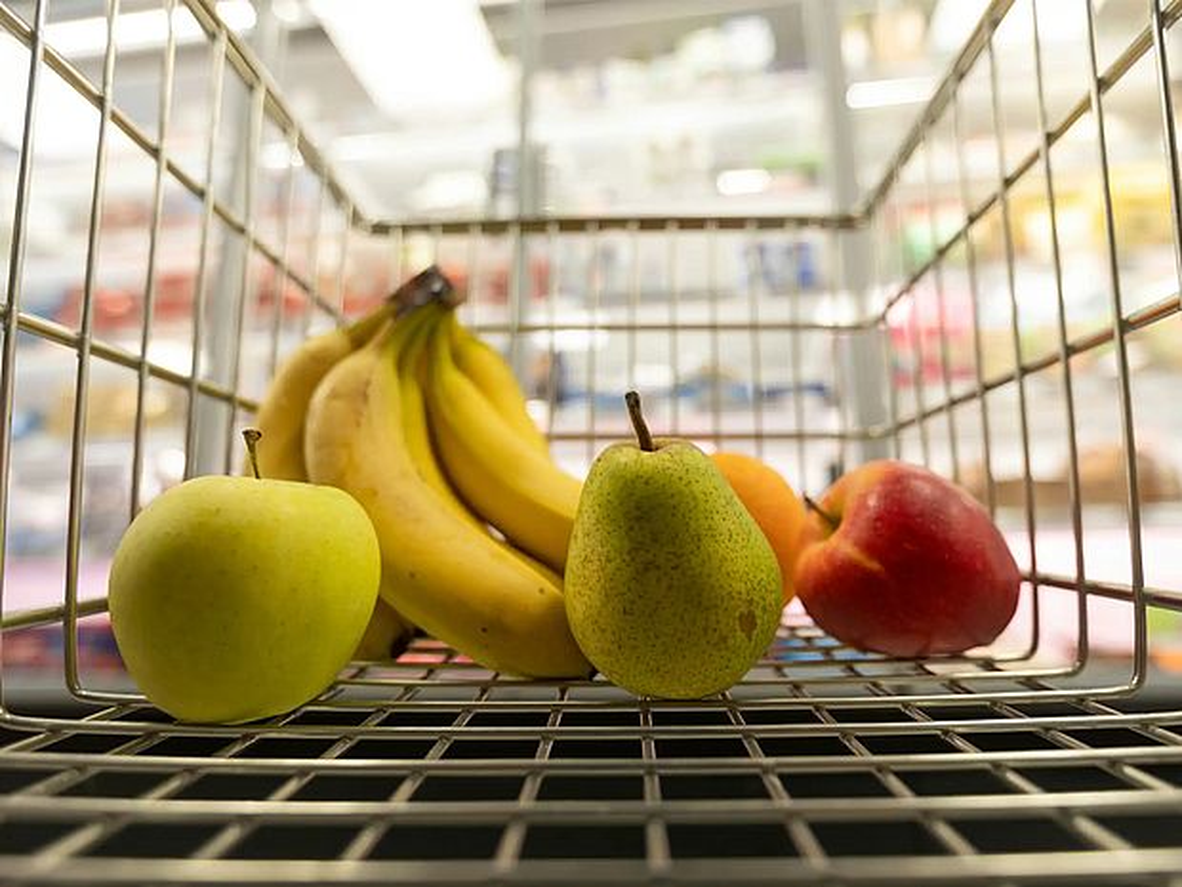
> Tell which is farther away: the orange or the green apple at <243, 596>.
the orange
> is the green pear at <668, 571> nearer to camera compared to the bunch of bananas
yes
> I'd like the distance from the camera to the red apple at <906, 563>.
32.5 centimetres
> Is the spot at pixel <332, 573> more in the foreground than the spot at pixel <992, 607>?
yes
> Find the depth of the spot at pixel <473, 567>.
31.3 centimetres
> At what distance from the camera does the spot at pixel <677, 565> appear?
26.1 centimetres
